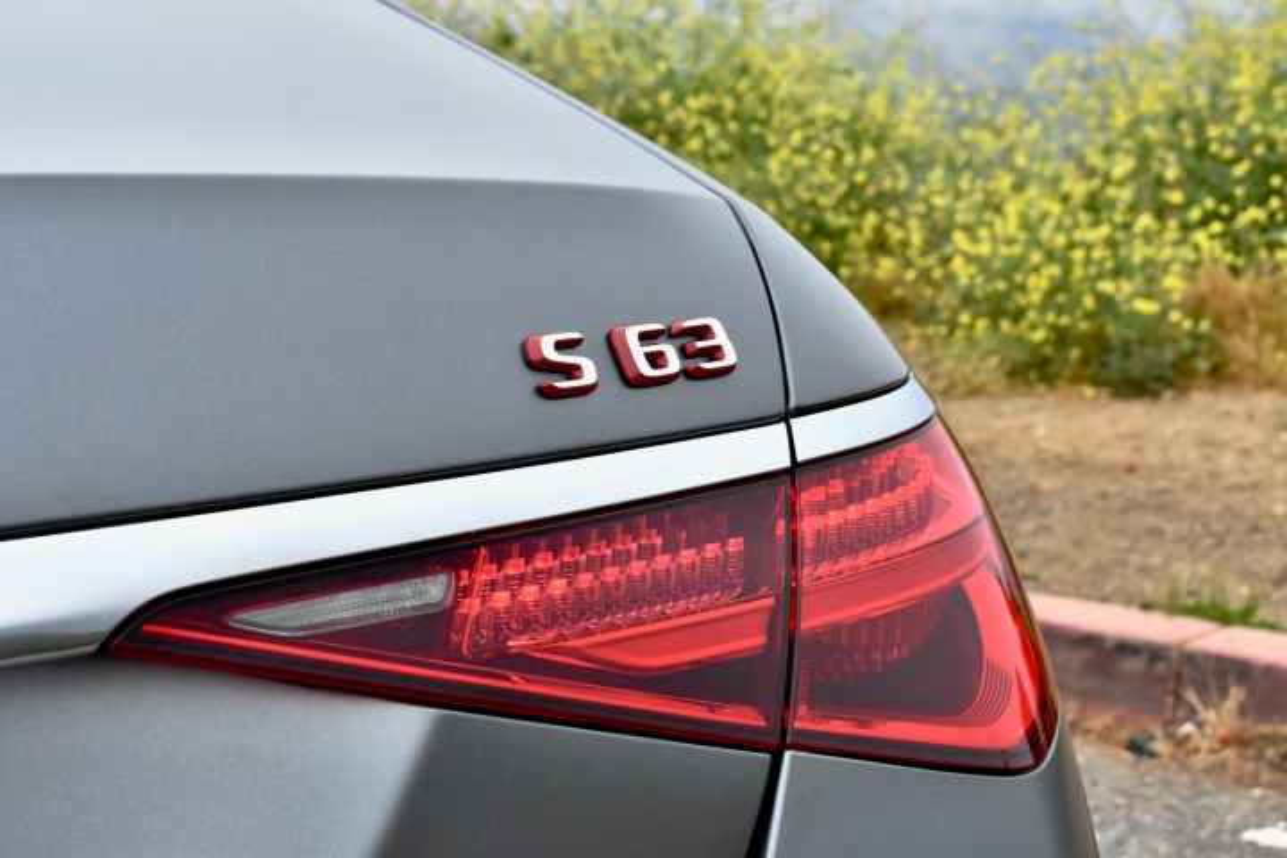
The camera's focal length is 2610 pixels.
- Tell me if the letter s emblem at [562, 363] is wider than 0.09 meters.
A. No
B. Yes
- A.
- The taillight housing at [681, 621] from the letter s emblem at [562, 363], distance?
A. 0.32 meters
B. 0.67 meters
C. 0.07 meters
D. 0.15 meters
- D.
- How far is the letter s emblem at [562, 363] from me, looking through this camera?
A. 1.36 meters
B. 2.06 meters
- A.
